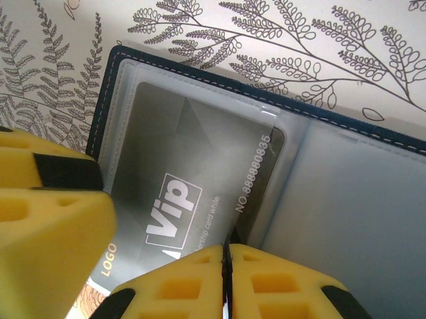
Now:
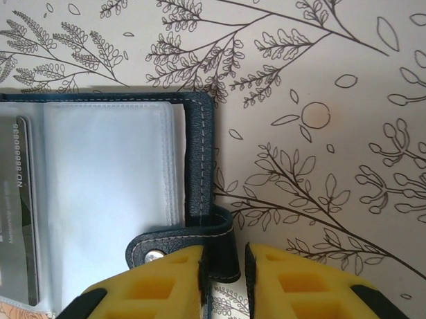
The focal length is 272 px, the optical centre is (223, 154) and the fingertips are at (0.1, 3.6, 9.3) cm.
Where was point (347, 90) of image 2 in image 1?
out of view
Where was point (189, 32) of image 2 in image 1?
out of view
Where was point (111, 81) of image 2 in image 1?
[400, 101]
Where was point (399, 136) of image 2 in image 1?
out of view
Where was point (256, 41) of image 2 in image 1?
out of view
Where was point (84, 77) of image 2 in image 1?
[353, 86]
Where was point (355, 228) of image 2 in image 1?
out of view
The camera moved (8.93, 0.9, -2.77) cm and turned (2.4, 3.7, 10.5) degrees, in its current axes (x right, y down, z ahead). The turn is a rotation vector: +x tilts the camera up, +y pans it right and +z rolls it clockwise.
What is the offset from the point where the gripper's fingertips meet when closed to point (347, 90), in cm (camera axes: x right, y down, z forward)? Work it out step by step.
Match in image 1: out of view, so can't triangulate
Depth ~ 8.5 cm
Right of the camera = (x - centre x) * depth / focal length = (347 - 223) * 8.5 / 272 = 3.9 cm
Down from the camera = (y - centre y) * depth / focal length = (90 - 154) * 8.5 / 272 = -2.0 cm
Offset = (right, down, depth) - fingertips = (3.9, -2.0, 8.5) - (0.1, 3.6, 9.3) = (3.8, -5.6, -0.8) cm
Between the fingers? no
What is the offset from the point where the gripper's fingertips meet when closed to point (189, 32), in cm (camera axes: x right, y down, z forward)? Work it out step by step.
Match in image 1: out of view, so can't triangulate
Depth ~ 9.8 cm
Right of the camera = (x - centre x) * depth / focal length = (189 - 223) * 9.8 / 272 = -1.2 cm
Down from the camera = (y - centre y) * depth / focal length = (32 - 154) * 9.8 / 272 = -4.4 cm
Offset = (right, down, depth) - fingertips = (-1.2, -4.4, 9.8) - (0.1, 3.6, 9.3) = (-1.3, -8.0, 0.5) cm
Between the fingers? no
